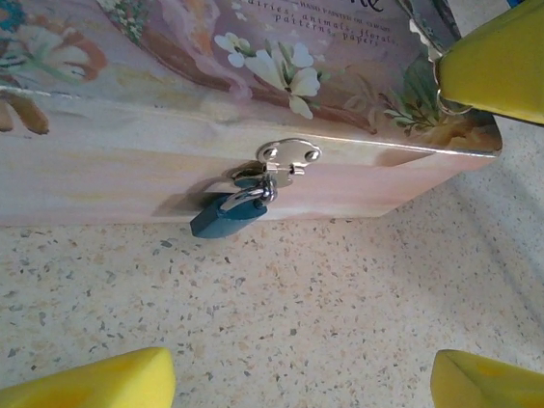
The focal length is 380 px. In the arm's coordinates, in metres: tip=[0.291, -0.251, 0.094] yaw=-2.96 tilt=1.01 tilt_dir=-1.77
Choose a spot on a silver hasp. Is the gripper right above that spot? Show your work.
Silver hasp: at (288, 154)
Spot straight below the gripper: (203, 382)
Gap right in the picture ~ -0.002 m
Gap up in the picture ~ 0.065 m
Picture right, in the arm's axes = (cos(yaw), sin(yaw)) = (cos(-2.96), sin(-2.96)) = (-0.984, -0.181)
Picture up, in the arm's axes = (-sin(yaw), cos(yaw)) = (0.181, -0.984)
Move = gap right * picture right + gap up * picture up = -0.002 * (-0.984, -0.181) + 0.065 * (0.181, -0.984) = (0.014, -0.064) m
Target = tip + move = (0.291, -0.251) + (0.014, -0.064) = (0.305, -0.315) m
Distance to move = sqrt(0.014**2 + (-0.064)**2) = 0.066 m
Lined up (within 0.02 m)? 0.066 >= 0.02, so no
